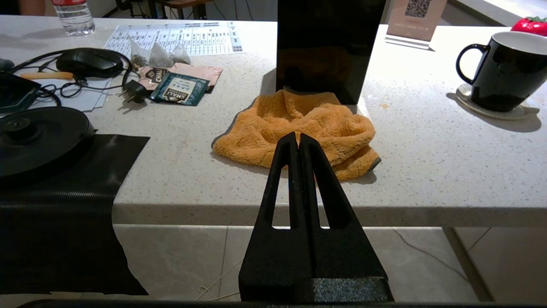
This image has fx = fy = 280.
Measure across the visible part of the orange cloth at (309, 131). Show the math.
Physical size ~ 17.6 cm
Endpoints: (235, 119), (369, 141)
Size in pixels = sqrt((369 - 235)**2 + (141 - 119)**2) = 136 px
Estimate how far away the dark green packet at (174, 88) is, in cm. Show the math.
Physical size ~ 7.4 cm
Endpoints: (157, 85), (203, 95)
Size in pixels = sqrt((203 - 157)**2 + (95 - 85)**2) = 47 px
Distance = focal length * physical size / size in pixels = 280 * 7.4 / 47 = 44.1 cm
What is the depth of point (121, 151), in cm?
35.4
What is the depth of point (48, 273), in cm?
34.2
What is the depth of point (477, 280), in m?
1.081
